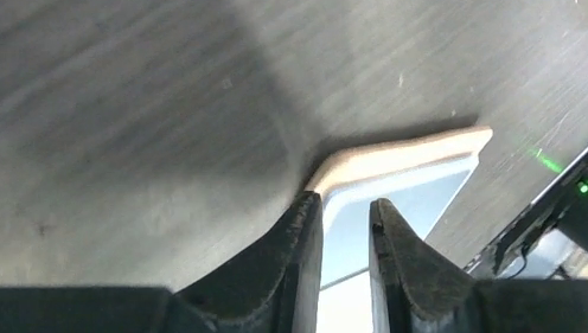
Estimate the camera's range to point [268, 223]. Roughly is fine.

16 cm

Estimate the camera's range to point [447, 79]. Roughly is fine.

18 cm

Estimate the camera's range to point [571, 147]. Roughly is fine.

40 cm

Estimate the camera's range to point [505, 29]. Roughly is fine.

18 cm

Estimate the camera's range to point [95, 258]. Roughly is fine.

12 cm

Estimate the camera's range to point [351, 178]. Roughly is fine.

16 cm

